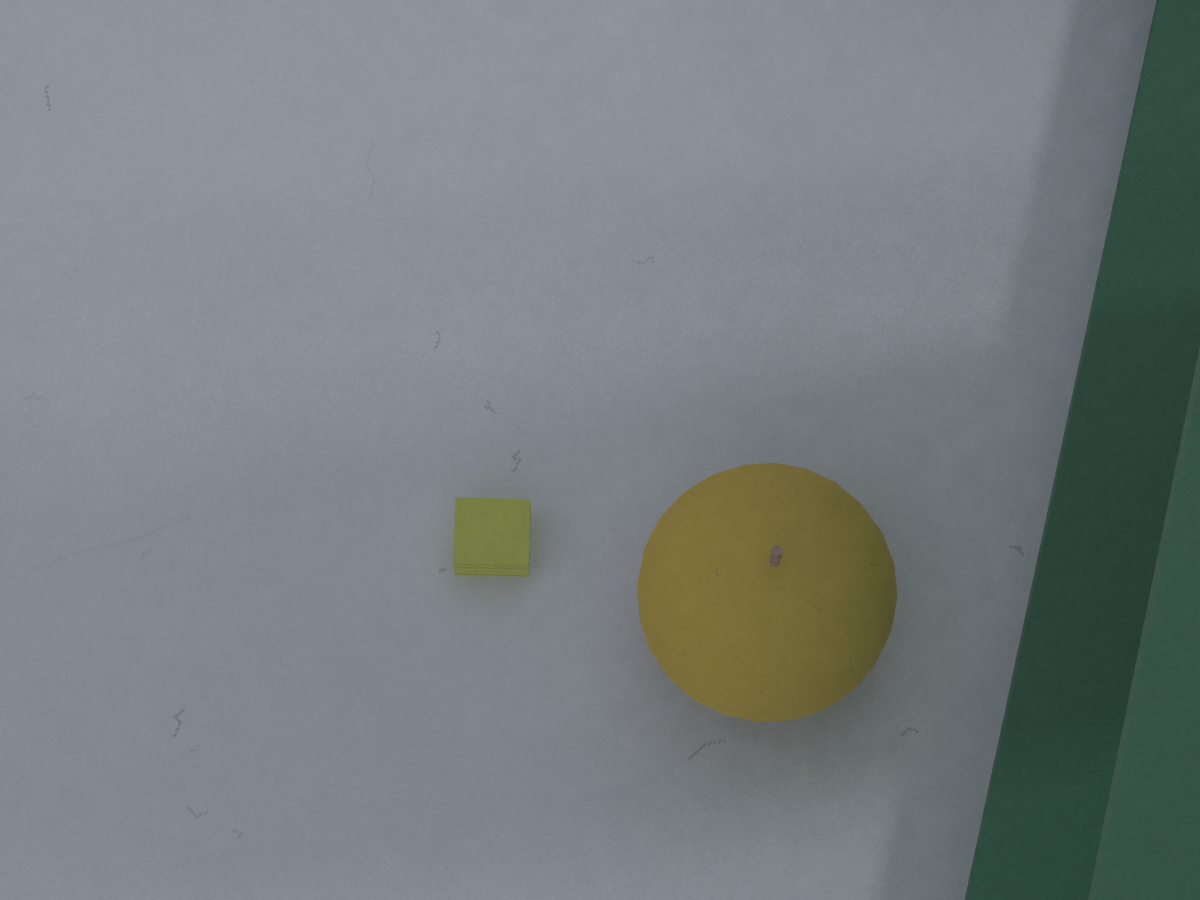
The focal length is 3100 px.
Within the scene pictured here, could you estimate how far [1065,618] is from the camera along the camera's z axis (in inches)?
29.89

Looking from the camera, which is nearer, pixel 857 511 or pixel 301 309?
pixel 857 511

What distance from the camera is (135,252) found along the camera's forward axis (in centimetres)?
79.3

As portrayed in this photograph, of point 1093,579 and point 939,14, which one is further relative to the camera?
point 939,14

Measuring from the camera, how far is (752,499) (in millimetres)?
720

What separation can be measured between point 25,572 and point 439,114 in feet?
0.521

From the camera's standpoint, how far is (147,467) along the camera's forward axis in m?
0.776

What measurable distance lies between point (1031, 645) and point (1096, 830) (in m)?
0.047

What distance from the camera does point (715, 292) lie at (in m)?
0.792

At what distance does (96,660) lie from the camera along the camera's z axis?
762 mm

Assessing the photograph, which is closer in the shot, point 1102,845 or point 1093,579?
point 1102,845

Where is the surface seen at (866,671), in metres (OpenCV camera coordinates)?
(0.063, 0.052, 0.730)

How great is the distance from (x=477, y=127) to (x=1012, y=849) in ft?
0.754

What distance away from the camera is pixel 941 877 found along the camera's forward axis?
74.9 centimetres

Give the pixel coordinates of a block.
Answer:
[492, 537]

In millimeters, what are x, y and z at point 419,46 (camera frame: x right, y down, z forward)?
(-47, -105, 810)

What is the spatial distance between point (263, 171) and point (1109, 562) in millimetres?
237

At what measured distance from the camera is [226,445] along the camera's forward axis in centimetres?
77.8
